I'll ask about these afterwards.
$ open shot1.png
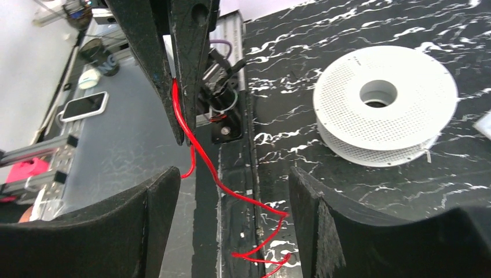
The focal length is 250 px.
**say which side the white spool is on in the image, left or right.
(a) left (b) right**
b

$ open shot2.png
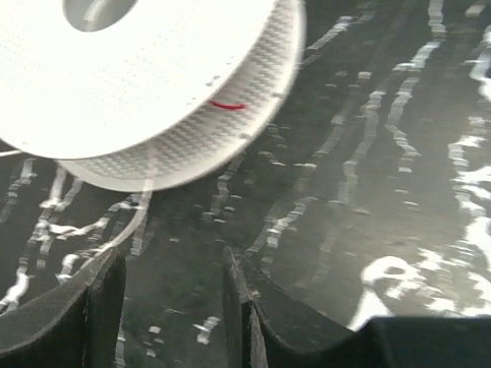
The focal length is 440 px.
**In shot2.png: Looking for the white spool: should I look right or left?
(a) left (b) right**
a

